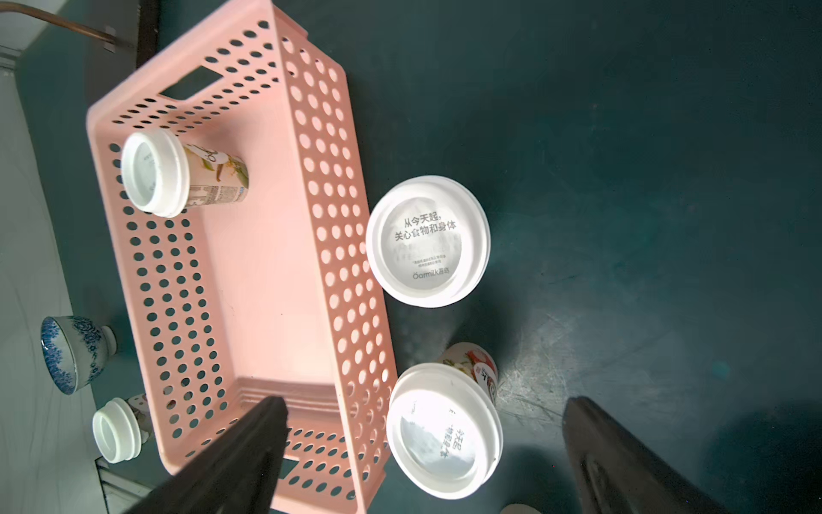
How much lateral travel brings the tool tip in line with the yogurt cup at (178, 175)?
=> 0.211 meters left.
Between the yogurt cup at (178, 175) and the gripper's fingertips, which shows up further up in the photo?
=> The yogurt cup at (178, 175).
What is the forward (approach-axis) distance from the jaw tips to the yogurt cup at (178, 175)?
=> About 0.185 meters.
